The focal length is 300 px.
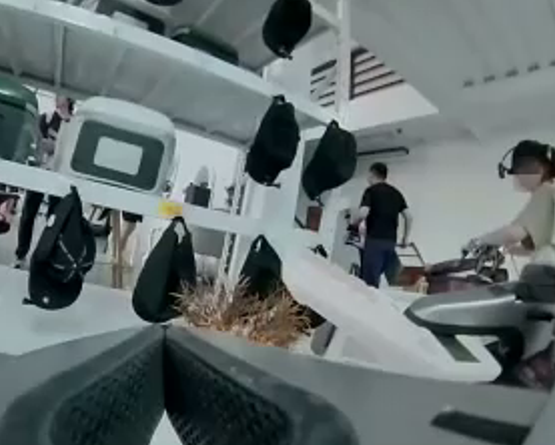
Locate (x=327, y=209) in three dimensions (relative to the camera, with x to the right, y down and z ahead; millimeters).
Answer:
(169, -43, 1078)

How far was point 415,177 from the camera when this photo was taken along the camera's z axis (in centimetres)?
470.2

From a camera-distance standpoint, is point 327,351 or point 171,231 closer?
point 171,231

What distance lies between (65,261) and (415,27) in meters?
3.097

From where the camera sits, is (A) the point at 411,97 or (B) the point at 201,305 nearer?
(B) the point at 201,305

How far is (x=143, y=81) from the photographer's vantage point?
88.9 centimetres

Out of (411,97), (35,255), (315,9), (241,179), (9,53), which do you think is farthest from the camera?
(411,97)

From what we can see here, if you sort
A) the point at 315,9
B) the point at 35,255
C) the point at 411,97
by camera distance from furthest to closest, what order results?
the point at 411,97 → the point at 315,9 → the point at 35,255

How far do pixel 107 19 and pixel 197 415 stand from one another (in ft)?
2.678

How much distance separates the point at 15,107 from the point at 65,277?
0.476 metres

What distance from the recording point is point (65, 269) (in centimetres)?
51.0

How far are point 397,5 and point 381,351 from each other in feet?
9.241

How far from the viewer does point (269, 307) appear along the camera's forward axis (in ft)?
1.746

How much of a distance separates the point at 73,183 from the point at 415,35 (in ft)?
10.110

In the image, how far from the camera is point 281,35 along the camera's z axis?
2.893 feet

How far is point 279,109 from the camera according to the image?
2.771 ft

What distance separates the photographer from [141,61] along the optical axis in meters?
0.738

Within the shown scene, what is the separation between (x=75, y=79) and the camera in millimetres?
883

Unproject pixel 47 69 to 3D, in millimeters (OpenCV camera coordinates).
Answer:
(-794, -562, 783)

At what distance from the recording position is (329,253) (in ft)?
3.523

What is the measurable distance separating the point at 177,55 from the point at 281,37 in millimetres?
370

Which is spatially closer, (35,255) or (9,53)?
(35,255)

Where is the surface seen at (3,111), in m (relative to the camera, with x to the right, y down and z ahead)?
(-0.663, -0.276, 0.508)
